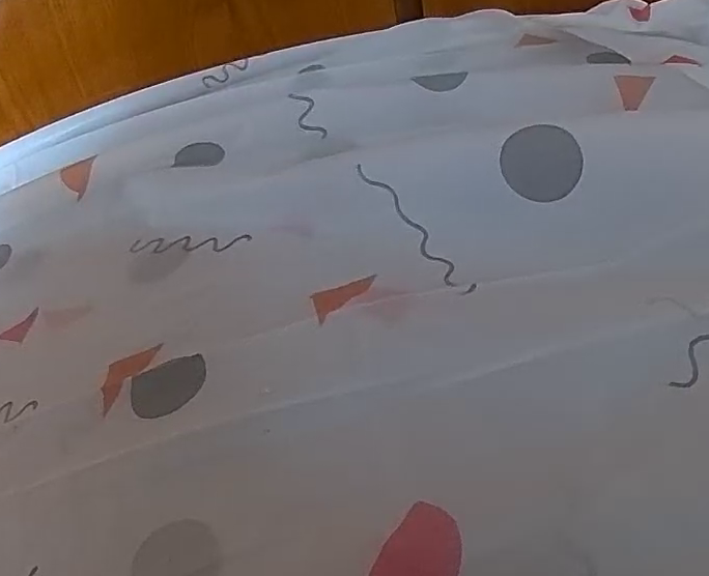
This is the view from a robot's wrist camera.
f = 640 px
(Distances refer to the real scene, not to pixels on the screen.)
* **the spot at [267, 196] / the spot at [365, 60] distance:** 16.9 centimeters
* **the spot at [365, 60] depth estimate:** 42.2 centimeters
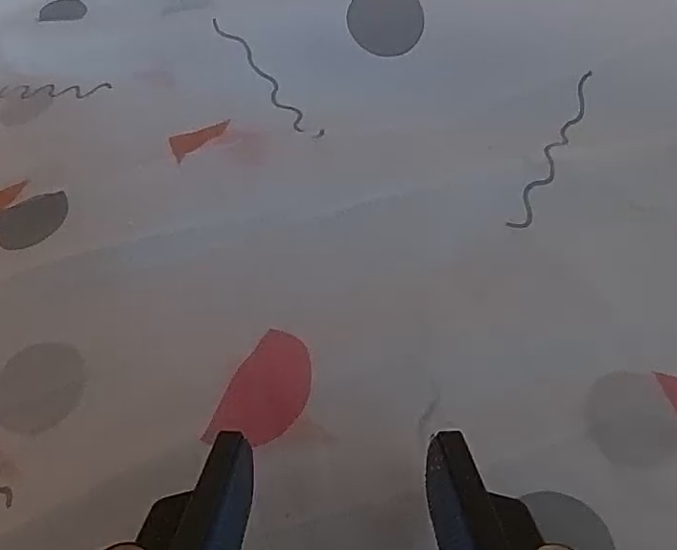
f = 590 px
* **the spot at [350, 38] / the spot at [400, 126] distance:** 4.5 centimeters
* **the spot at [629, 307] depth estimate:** 16.1 centimeters
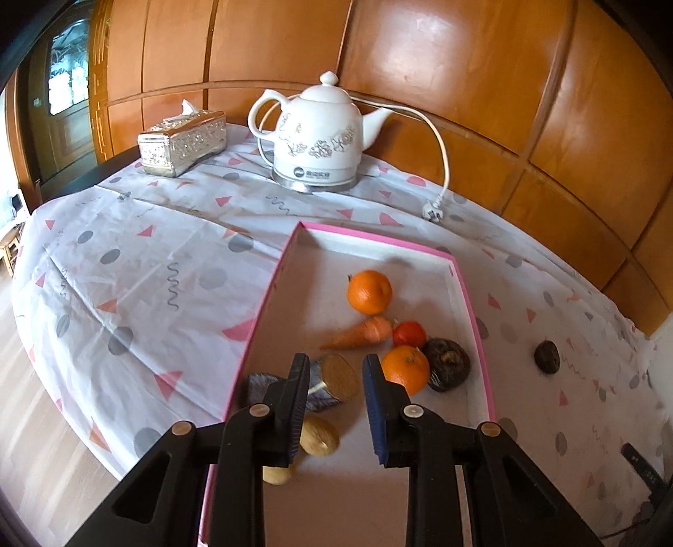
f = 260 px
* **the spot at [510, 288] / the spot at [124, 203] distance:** 63.6 centimeters
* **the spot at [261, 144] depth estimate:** 41.9 centimeters
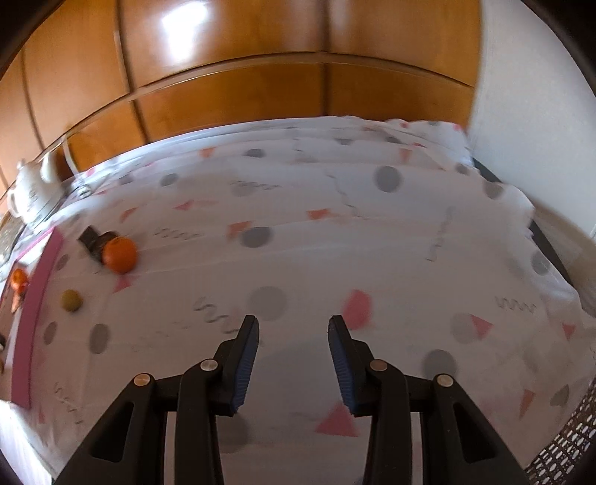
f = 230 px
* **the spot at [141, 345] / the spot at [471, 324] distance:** 27.4 centimeters
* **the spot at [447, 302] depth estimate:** 16.1 centimeters
